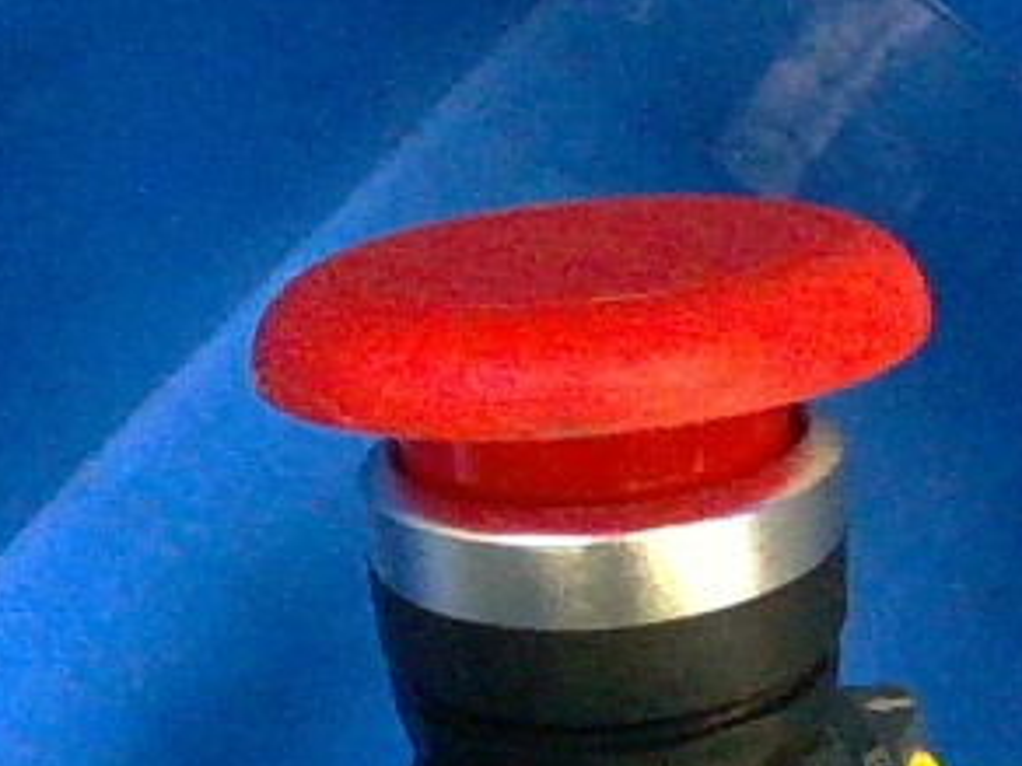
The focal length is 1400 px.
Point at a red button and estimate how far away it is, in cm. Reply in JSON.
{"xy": [579, 351], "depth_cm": 6.6}
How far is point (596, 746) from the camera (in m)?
0.076
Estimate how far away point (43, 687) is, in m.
0.259
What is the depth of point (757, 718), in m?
0.078
